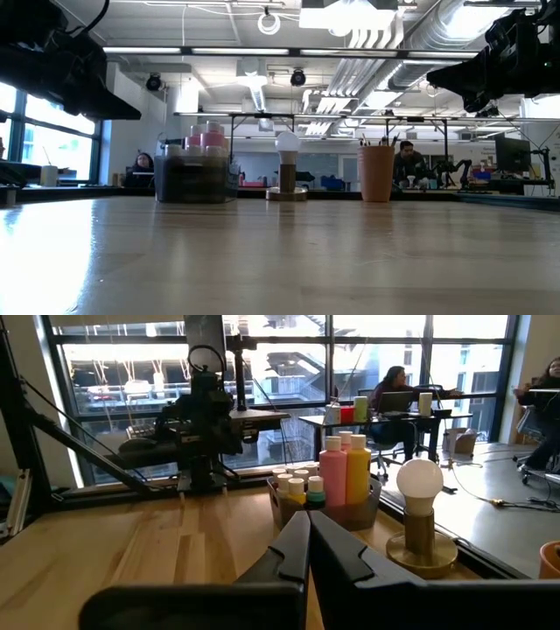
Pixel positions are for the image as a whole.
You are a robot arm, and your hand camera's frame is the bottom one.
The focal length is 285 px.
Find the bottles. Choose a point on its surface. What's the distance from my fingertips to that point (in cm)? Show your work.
Where the fingertips would meet: pixel (313, 520), depth ≈ 10.9 cm
Bottles: pixel (344, 471), depth ≈ 50.8 cm
Ahead = object depth − fingertip depth = 50.8 − 10.9 = 39.9 cm
Right of the fingertips ≈ 9.5 cm
Down from the fingertips ≈ -1.9 cm
Distance = √(ahead² + right² + down²) = √(39.9² + 9.5² + (-1.9)²) = 41.1 cm
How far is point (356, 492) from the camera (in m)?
0.521
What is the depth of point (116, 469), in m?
0.678
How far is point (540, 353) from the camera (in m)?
3.901
